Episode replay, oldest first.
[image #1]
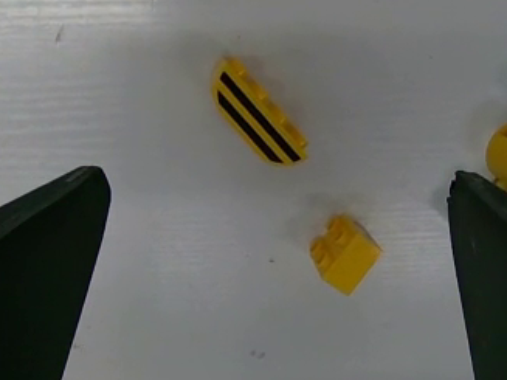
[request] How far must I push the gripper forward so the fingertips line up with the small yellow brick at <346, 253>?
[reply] 67 millimeters
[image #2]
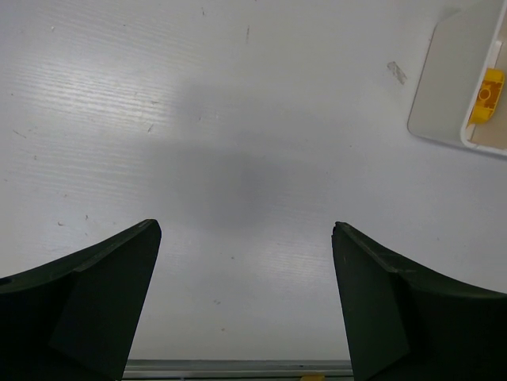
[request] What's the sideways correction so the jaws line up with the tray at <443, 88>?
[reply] 195 millimeters to the right
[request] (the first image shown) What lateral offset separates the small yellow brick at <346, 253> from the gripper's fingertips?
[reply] 34 millimeters to the right
